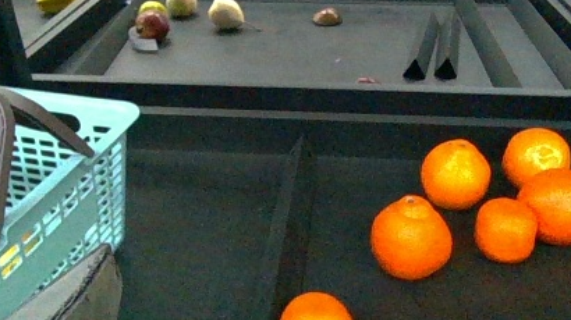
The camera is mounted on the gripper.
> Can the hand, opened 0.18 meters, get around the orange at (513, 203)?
yes
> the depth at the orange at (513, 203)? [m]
0.690 meters
